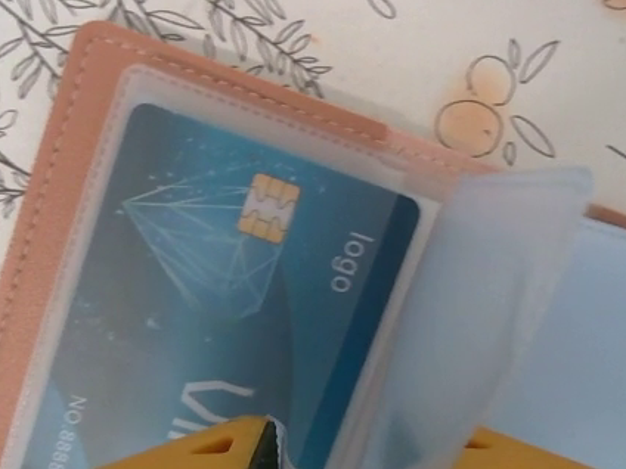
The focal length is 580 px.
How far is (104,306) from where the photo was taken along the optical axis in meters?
0.12

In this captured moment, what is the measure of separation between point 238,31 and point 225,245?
4.0 cm

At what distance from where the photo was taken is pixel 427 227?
0.11 m

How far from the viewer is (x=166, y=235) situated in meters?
0.11

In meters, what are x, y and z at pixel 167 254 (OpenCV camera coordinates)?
(-0.028, 0.004, 0.113)

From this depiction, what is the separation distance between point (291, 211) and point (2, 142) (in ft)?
0.18

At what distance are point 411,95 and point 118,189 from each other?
0.06 meters

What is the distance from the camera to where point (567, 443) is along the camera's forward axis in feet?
0.38

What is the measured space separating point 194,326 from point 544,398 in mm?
71

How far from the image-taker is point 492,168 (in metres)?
0.11

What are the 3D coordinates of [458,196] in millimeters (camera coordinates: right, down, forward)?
(29, -7, 113)

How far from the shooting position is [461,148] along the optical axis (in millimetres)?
112

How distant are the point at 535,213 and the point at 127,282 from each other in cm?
8.0

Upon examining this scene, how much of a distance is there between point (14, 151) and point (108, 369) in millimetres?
46

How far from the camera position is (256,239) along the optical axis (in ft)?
0.37

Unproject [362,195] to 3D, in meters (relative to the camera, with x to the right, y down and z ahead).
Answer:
(0.009, -0.007, 0.111)

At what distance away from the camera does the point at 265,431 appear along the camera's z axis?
0.08m

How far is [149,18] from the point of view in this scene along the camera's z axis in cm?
10.9
